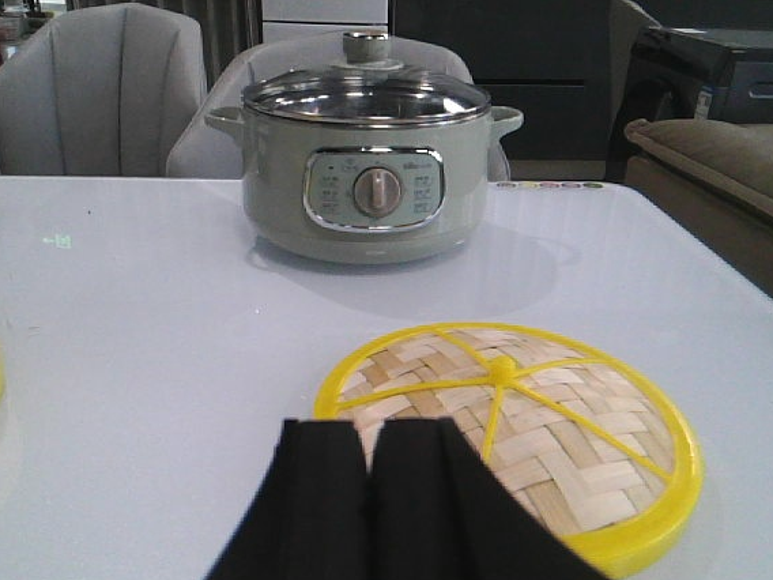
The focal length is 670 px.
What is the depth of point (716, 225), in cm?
132.2
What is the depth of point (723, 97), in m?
1.613
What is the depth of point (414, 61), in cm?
95.9
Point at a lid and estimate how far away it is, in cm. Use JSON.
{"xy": [579, 436], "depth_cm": 35.6}
